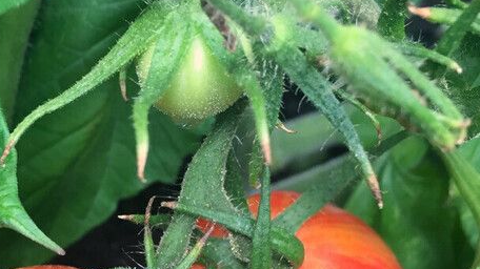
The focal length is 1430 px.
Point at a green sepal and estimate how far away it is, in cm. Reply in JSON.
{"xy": [321, 98], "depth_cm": 22.8}
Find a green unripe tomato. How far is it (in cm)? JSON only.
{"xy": [194, 84], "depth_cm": 23.7}
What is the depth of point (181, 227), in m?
0.246
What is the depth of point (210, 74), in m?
0.237
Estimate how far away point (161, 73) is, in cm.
23.1
